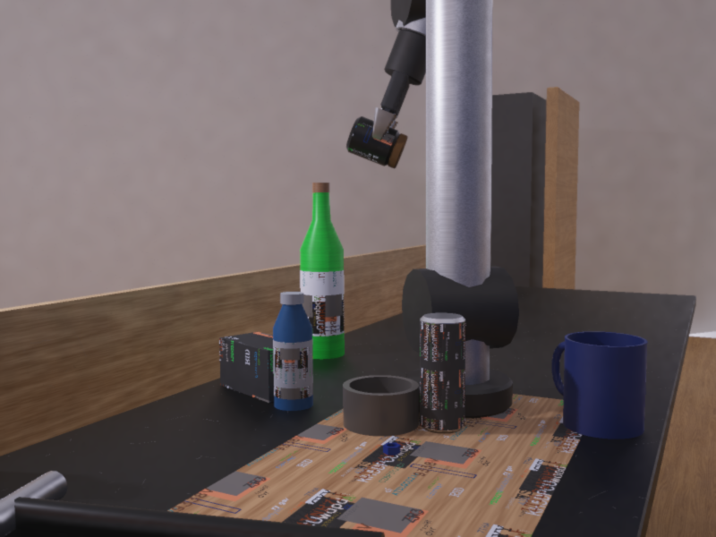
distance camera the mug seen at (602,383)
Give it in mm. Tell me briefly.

The camera is 770 millimeters from the mug seen at (602,383).

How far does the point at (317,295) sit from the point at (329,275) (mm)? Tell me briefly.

I get 41 millimeters.

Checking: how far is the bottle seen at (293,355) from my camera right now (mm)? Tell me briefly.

Somewhere near 879 millimeters.

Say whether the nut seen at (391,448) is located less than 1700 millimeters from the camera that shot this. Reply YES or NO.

YES

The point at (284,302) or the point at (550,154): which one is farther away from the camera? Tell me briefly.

The point at (550,154), it's more distant.

